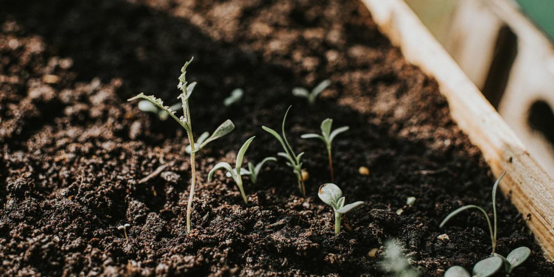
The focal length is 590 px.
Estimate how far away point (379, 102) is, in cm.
35.7
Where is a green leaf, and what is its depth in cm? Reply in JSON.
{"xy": [162, 107], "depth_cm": 24.3}
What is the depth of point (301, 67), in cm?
37.9
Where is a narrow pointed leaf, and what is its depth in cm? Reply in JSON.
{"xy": [218, 133], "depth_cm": 26.2}
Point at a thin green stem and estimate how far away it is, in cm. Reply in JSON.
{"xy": [331, 164], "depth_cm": 29.8}
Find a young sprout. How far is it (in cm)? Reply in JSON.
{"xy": [189, 128], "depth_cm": 25.5}
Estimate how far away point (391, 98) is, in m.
0.358
